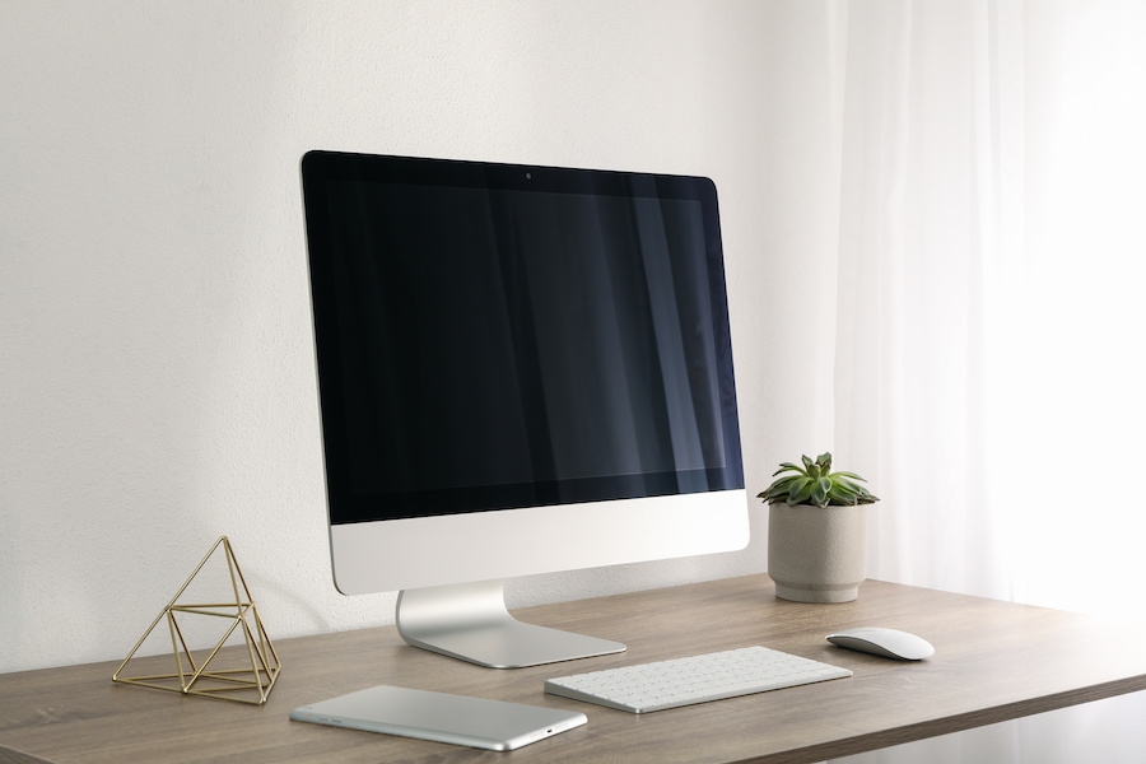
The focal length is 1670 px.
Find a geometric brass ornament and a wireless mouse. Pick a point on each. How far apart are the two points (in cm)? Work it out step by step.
Geometric brass ornament: at (203, 672), depth ≈ 158.6 cm
Wireless mouse: at (884, 643), depth ≈ 162.4 cm
Offset across the image ≈ 65.6 cm
Depth offset = 162.4 - 158.6 = 3.8 cm
Distance = √(offset across the image² + depth offset²) = √(65.6² + 3.8²) = 65.7 cm
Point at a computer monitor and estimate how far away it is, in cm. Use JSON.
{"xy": [516, 385], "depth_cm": 167.7}
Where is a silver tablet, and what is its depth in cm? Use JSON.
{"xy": [441, 718], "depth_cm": 140.8}
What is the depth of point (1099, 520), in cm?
190.1
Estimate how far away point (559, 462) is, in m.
1.690
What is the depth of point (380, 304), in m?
1.608
